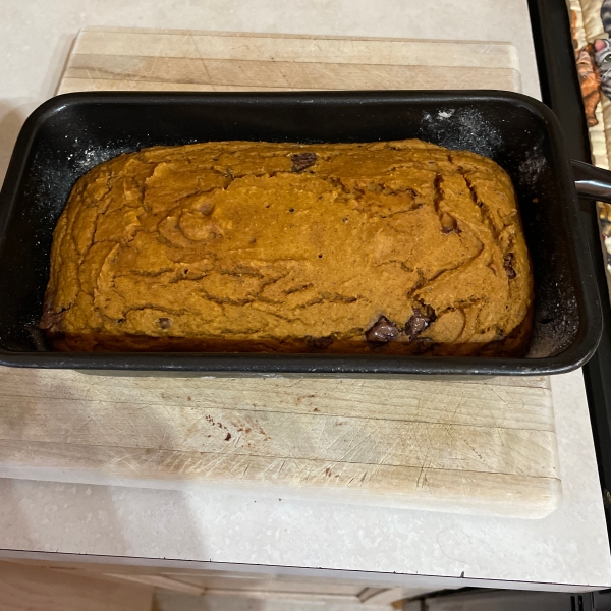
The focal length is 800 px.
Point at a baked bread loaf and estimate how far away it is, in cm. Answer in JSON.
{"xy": [292, 254], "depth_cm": 35.8}
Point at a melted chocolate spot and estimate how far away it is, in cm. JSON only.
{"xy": [420, 321], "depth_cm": 35.6}
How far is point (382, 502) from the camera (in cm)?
36.3
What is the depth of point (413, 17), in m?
0.484
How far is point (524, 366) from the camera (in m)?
0.320
